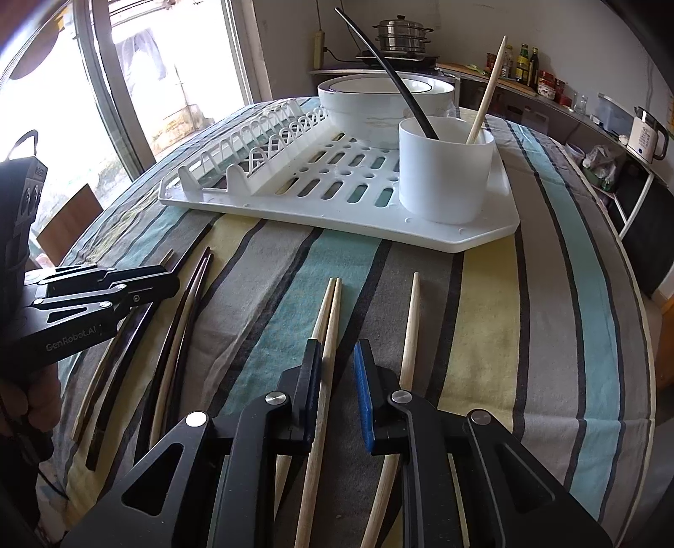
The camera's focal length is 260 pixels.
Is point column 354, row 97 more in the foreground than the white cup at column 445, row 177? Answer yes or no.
no
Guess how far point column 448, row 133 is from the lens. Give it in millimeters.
roughly 160 mm
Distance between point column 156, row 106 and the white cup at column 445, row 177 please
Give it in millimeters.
roughly 3243 mm
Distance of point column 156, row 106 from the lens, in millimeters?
roughly 1830 mm
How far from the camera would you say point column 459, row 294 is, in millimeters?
roughly 146 mm
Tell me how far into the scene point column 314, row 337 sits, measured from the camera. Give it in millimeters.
roughly 135 mm
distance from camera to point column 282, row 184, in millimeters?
roughly 228 mm
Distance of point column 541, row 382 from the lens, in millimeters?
roughly 104 mm
